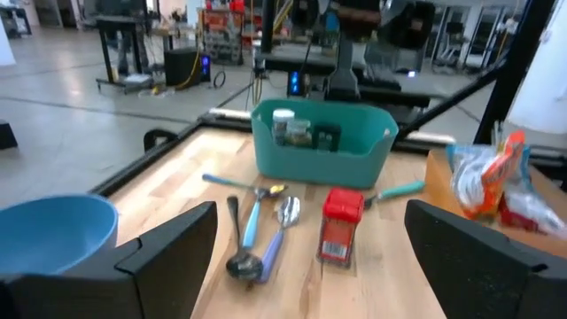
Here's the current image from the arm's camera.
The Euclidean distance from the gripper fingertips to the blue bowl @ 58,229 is 386 millimeters.
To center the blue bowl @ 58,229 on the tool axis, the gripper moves 294 millimeters to the left and 143 millimeters down.
